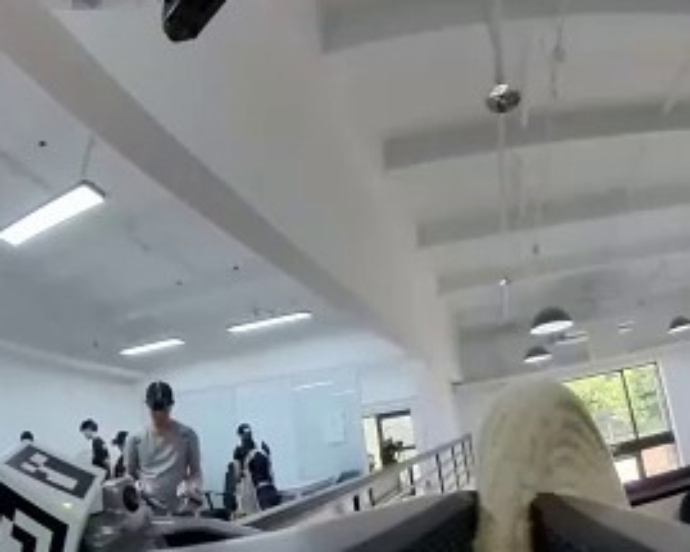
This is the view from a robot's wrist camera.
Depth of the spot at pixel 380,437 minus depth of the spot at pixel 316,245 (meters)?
3.2 meters
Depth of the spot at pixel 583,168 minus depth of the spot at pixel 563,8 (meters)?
1.8 meters
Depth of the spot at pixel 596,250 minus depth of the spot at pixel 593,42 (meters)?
2.6 meters
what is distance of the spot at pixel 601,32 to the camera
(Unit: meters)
2.2 meters
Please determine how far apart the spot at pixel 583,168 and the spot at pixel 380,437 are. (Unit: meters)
4.5 meters
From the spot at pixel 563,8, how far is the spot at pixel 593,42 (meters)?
0.7 meters
